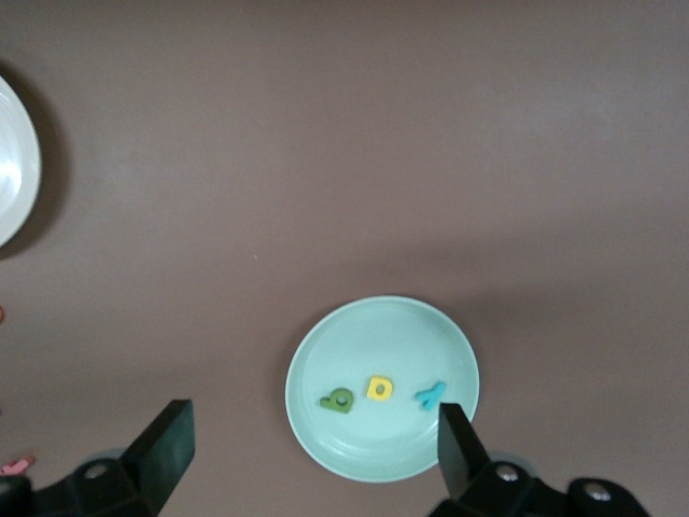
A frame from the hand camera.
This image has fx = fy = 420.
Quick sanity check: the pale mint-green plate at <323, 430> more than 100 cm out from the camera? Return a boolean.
False
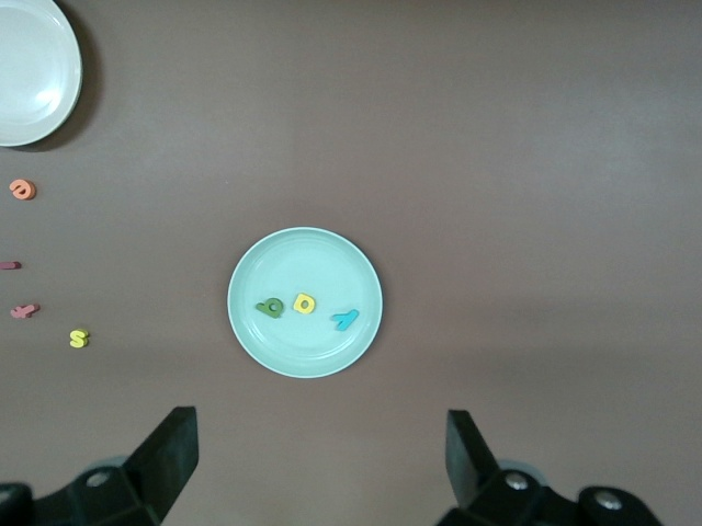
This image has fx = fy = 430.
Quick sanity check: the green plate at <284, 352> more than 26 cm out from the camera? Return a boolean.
True
